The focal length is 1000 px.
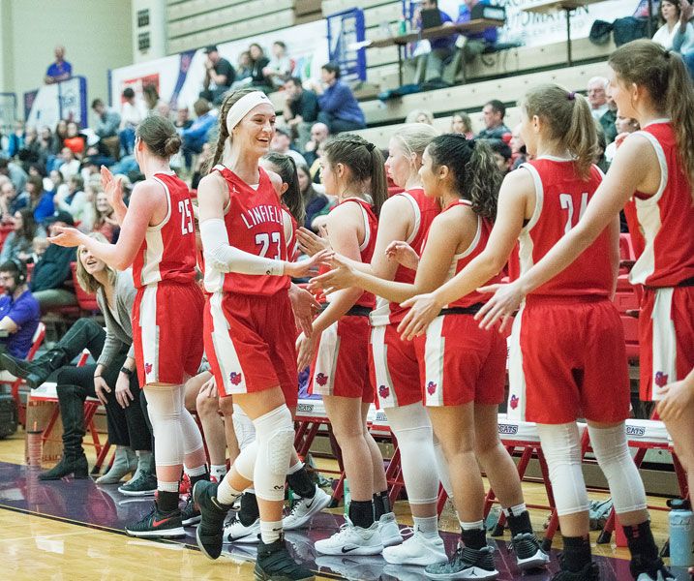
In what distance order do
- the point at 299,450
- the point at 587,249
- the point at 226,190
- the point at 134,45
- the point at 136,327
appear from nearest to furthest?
the point at 587,249 < the point at 226,190 < the point at 136,327 < the point at 299,450 < the point at 134,45

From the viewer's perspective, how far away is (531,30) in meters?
11.8

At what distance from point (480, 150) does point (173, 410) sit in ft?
6.34

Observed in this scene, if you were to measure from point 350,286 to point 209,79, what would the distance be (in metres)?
11.9

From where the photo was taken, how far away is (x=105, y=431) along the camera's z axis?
8.39 meters

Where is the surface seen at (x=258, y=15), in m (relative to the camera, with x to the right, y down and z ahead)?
(-1.53, -4.78, 17.42)

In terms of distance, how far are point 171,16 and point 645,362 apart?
17612 millimetres

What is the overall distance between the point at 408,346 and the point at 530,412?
2.79ft

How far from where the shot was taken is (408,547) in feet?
13.0

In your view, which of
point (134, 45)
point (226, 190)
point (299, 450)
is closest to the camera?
point (226, 190)

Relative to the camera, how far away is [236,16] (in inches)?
702

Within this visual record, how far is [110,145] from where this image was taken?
15.5m

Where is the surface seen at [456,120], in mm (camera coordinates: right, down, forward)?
(912, -1416, 8367)

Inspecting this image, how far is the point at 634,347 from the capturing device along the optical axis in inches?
222

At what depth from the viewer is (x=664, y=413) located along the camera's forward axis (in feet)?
9.32

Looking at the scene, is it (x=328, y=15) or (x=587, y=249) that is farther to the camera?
(x=328, y=15)

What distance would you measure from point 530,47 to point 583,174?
29.0 feet

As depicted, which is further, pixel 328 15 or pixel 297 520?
pixel 328 15

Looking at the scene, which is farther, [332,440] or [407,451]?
[332,440]

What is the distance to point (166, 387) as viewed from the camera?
182 inches

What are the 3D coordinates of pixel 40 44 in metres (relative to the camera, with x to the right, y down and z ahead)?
(-6.36, -5.11, 20.81)

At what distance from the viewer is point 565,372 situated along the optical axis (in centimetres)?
317

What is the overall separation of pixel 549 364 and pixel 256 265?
1.14 m
